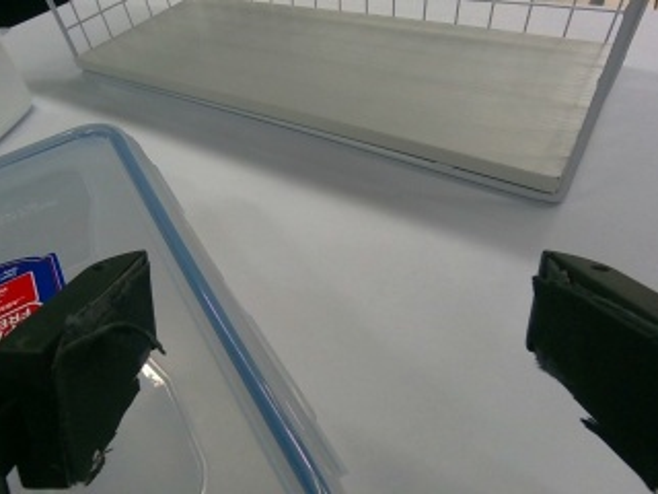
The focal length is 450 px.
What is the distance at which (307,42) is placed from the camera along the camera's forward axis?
1.137 ft

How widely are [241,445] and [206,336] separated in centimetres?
5.1

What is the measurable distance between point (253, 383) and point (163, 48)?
0.32 m

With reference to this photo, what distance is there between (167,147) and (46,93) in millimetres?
166

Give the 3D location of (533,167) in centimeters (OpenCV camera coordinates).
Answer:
(9.9, -3.9, 22.4)

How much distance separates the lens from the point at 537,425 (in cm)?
15.7

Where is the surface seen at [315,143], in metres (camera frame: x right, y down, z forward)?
(-0.009, -0.065, 0.279)

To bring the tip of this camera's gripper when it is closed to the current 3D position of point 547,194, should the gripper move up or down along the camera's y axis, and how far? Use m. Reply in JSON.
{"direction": "up", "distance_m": 0.032}

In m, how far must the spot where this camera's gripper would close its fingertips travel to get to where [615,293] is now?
0.06

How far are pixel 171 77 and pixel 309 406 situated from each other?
0.27 meters

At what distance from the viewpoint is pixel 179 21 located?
1.338ft

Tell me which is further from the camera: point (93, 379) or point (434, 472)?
point (434, 472)

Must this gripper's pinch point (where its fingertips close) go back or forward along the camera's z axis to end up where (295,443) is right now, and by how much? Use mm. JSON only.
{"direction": "forward", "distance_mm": 44}

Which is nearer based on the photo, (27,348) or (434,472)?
(27,348)

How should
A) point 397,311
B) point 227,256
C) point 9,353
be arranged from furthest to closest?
point 227,256 → point 397,311 → point 9,353

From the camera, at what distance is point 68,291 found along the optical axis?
0.07 m

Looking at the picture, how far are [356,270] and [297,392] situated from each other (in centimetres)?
6.4

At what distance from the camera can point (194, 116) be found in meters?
0.32

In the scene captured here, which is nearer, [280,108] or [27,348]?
[27,348]

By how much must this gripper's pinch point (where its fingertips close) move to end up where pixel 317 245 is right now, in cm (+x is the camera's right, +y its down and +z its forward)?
(-0.8, -0.7, 10.9)

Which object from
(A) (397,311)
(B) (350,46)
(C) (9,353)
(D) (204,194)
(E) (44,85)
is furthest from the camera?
(E) (44,85)

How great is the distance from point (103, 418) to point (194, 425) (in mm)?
103

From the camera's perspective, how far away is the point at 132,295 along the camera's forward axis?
84mm

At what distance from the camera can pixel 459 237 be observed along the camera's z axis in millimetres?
217

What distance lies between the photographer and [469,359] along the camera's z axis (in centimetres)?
17.5

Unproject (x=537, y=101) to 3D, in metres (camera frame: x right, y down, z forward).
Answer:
(0.119, -0.083, 0.262)

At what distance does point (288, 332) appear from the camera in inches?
7.49
